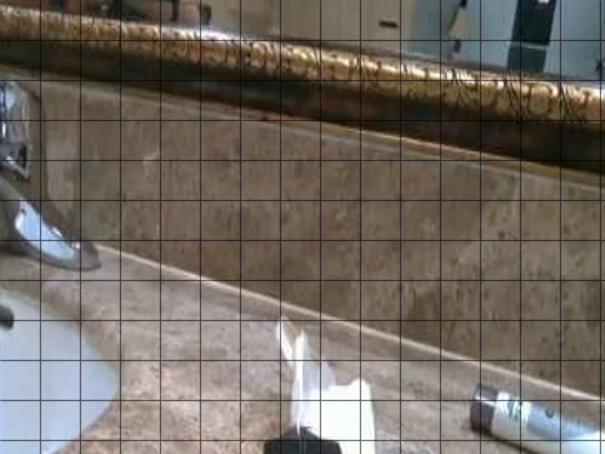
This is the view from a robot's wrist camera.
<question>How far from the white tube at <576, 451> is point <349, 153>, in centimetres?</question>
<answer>25.3cm.</answer>
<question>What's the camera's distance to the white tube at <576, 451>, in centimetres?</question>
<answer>32.5cm.</answer>
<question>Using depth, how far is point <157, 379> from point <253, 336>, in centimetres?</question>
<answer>10.7cm.</answer>
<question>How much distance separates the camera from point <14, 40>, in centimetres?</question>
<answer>59.6cm.</answer>
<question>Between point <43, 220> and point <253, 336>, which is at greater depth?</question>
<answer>Point <43, 220>.</answer>
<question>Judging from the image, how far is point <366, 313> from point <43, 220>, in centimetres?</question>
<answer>30.1cm.</answer>
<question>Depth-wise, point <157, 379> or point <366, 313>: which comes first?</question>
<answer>Point <157, 379>.</answer>
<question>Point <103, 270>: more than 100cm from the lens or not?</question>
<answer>No.</answer>
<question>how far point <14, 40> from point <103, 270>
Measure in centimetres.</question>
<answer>23.5cm.</answer>
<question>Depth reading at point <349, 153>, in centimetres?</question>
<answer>49.6cm.</answer>
